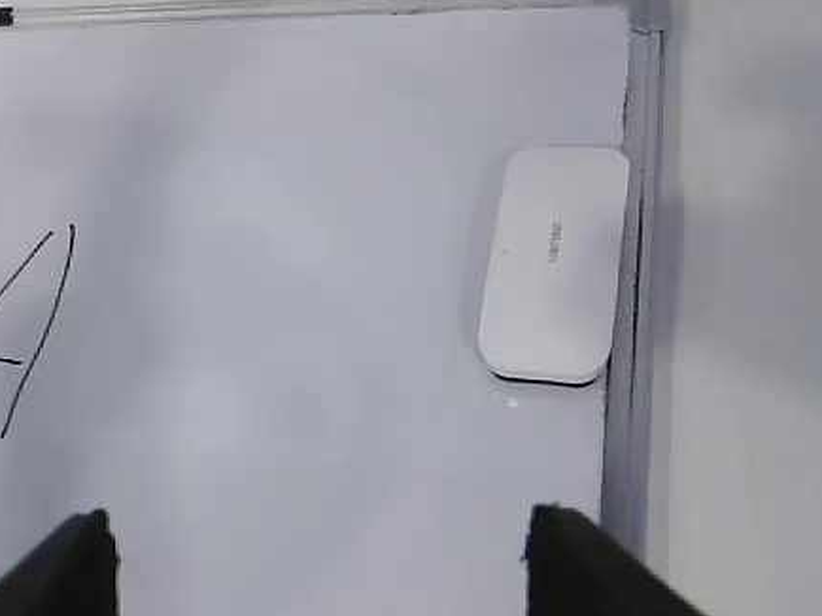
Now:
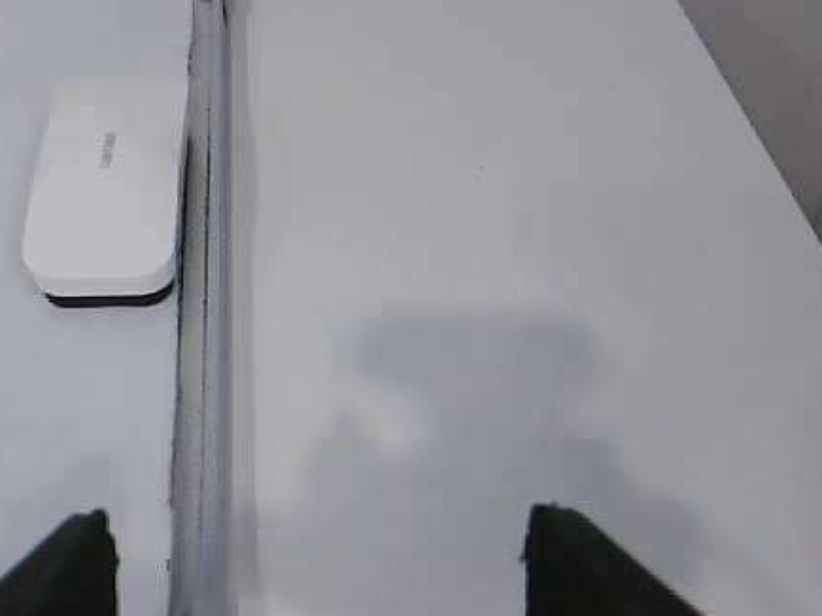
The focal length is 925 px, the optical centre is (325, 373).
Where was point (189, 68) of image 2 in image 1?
[624, 120]
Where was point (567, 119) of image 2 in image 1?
out of view
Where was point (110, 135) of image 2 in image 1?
[557, 225]
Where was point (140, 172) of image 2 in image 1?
[582, 266]
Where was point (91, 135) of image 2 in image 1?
[538, 221]
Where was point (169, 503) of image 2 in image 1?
hidden
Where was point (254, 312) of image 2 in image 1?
[673, 402]
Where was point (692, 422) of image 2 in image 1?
out of view
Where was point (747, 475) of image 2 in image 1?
out of view
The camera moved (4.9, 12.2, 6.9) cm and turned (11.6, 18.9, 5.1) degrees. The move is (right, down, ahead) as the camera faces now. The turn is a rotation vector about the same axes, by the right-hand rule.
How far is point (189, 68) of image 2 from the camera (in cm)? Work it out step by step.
Same point in image 1: (624, 120)
Lens distortion: small
With the camera's turn undone = (624, 120) rotated by (-11.6, -18.9, -5.1) degrees = (290, 311)
Disparity in y = 311 - 68 = 243 px
Pixels from centre = 311 - 373 = -62 px
Depth = (focal length * move down - pixels from centre * move ahead) / disparity = (925 * 12.2 - (-62) * 6.9) / 243 = (11285 - (-427.8)) / 243 = 11712.8 / 243 = 48.2 cm
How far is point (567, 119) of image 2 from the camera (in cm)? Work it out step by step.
Same point in image 1: out of view, so can't triangulate
Depth: about 47.0 cm
